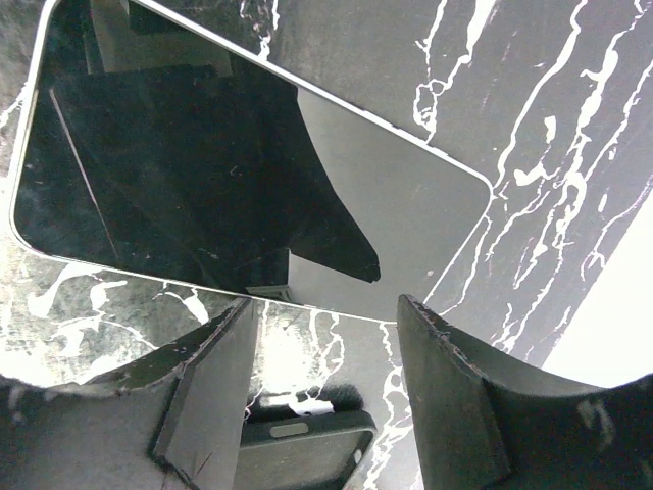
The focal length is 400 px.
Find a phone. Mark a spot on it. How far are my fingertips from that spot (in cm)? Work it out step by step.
Where the fingertips would meet: at (325, 301), depth ≈ 14.9 cm
Phone: at (180, 160), depth ≈ 11.4 cm
Ahead = object depth − fingertip depth = 11.4 − 14.9 = -3.5 cm
Right of the fingertips ≈ -4.1 cm
Down from the fingertips ≈ -4.5 cm
Straight-line distance = √(ahead² + right² + down²) = √((-3.5)² + (-4.1)² + (-4.5)²) = 7.0 cm
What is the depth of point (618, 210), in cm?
21.1
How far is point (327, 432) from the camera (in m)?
0.20
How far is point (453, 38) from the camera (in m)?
0.12
